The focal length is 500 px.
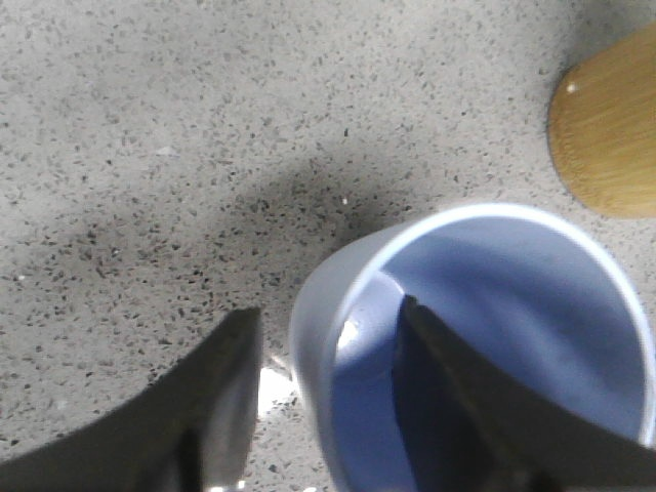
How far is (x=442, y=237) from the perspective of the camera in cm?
15.3

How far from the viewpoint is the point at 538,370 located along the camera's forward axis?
14.5 centimetres

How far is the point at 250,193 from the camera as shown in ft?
0.660

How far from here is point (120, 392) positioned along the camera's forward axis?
0.608 ft

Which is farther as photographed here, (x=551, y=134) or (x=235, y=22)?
(x=551, y=134)

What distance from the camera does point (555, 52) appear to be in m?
0.239

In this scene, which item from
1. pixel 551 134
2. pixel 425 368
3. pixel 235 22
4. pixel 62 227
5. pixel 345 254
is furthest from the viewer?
pixel 551 134

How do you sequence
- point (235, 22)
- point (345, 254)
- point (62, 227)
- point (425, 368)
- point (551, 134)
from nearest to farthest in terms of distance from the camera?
point (425, 368) → point (345, 254) → point (62, 227) → point (235, 22) → point (551, 134)

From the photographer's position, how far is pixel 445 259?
0.166m

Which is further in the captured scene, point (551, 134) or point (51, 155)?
point (551, 134)

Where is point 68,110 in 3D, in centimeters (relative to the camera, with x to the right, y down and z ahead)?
(-9.6, -4.2, 18.7)

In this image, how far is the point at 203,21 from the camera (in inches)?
7.92

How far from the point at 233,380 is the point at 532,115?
7.72 inches

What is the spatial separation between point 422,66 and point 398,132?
3.2cm

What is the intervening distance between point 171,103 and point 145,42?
0.99 inches

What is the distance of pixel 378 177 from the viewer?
215mm

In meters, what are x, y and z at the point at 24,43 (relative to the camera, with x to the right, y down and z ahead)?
(-0.111, -0.066, 0.185)

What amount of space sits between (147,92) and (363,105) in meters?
0.087

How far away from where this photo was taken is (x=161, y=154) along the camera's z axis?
0.194 metres

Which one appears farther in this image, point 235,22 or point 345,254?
point 235,22

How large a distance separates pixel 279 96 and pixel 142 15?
0.196 feet

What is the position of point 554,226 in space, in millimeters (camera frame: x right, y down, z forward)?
(49, 1, 111)

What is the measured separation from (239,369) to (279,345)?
0.105 m
